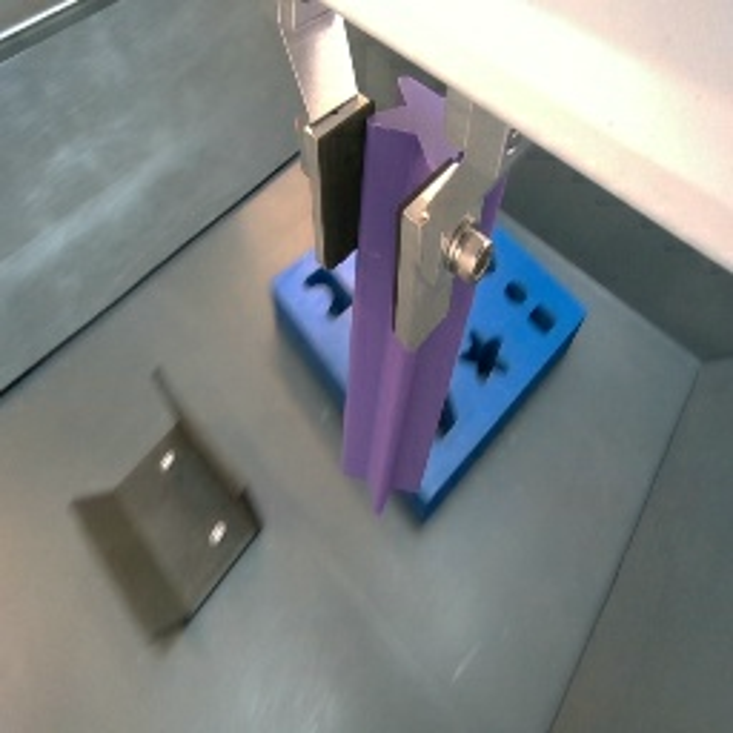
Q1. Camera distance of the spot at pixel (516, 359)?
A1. 41.8 centimeters

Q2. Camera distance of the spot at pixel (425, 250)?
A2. 10.9 centimeters

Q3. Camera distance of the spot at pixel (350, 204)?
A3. 14.6 centimeters

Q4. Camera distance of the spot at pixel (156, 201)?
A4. 52.0 centimeters

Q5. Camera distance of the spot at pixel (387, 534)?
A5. 40.0 centimeters

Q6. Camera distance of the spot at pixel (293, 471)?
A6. 42.4 centimeters

